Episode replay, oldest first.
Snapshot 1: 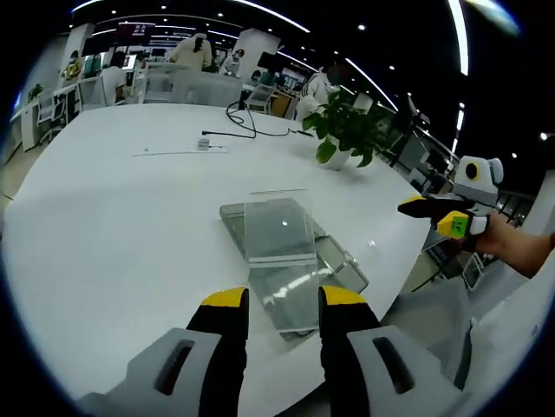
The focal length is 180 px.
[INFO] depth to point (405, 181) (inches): 58.9
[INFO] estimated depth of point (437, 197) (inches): 8.1
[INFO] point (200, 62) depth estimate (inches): 57.1
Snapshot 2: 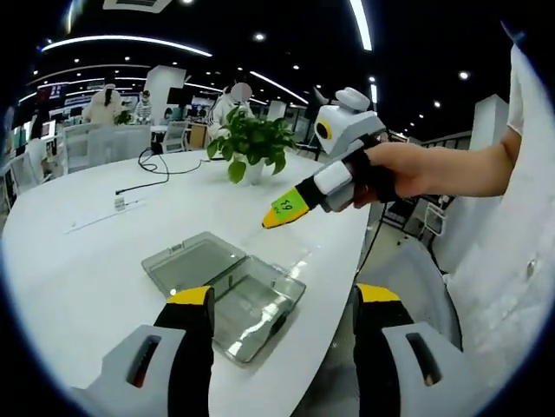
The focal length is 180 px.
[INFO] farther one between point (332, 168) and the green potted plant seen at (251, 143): green potted plant seen at (251, 143)
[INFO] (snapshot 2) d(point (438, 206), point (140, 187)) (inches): 125.6
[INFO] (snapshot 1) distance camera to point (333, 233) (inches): 16.4
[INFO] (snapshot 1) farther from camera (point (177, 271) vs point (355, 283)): point (355, 283)
